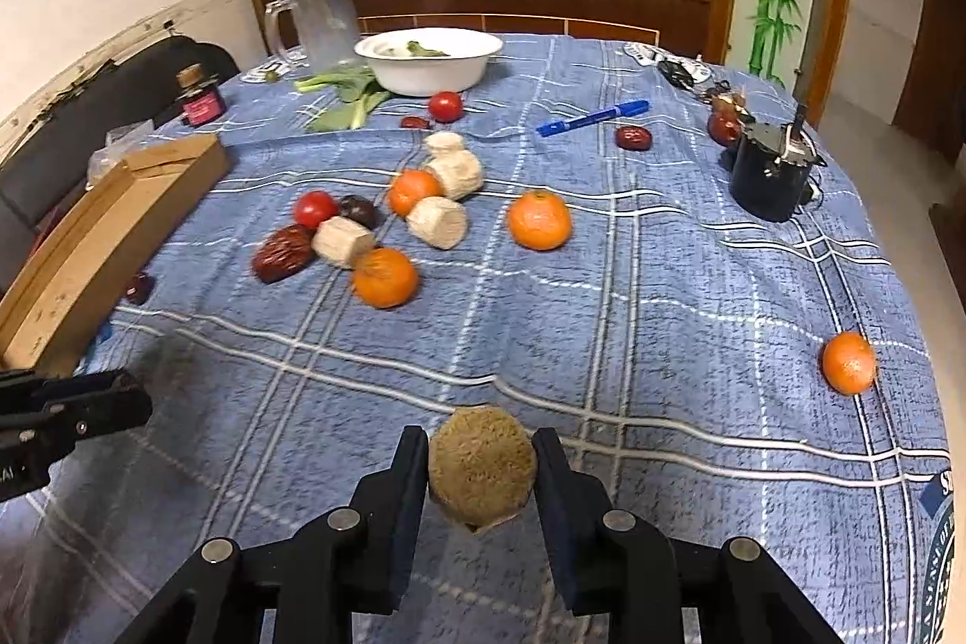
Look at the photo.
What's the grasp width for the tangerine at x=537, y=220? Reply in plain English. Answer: Probably around 0.034 metres.
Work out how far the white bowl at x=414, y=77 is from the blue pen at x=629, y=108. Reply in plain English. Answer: Just about 0.207 metres.
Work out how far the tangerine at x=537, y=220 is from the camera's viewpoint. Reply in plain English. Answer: I'd estimate 0.223 metres.
